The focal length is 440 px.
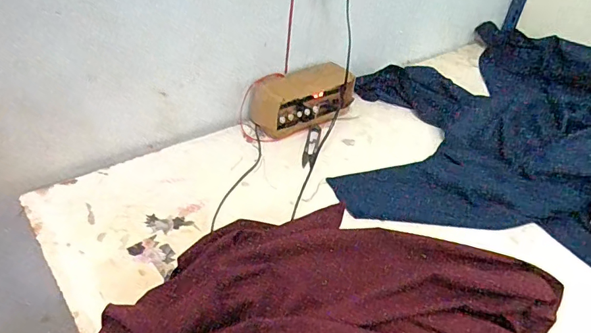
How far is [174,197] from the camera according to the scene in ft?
2.01

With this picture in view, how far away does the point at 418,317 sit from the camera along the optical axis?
1.392 ft

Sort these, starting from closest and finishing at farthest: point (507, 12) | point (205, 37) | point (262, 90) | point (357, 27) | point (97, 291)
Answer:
point (97, 291), point (205, 37), point (262, 90), point (357, 27), point (507, 12)

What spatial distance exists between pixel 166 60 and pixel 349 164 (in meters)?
0.32

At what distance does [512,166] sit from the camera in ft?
2.32

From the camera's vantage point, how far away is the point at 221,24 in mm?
663

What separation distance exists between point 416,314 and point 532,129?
19.68 inches

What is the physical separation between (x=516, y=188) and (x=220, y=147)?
0.46 m

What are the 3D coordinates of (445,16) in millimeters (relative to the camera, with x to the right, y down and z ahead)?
(351, -352, 1033)

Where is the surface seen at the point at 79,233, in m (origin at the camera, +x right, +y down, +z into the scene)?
(-0.269, 0.084, 0.549)

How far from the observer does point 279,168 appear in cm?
69.3

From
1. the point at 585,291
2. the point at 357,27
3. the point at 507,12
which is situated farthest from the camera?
the point at 507,12

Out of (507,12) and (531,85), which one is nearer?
(531,85)

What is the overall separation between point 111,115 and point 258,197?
247 mm

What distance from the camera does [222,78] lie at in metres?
0.71

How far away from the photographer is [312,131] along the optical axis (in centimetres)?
76.5

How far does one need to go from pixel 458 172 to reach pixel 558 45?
55.3 cm

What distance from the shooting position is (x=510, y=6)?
3.785ft

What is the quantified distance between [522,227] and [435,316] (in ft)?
0.94

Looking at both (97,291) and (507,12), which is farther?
(507,12)

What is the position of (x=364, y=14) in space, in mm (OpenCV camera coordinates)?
(138, -303, 878)

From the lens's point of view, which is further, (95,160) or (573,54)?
(573,54)

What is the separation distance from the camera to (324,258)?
456 millimetres
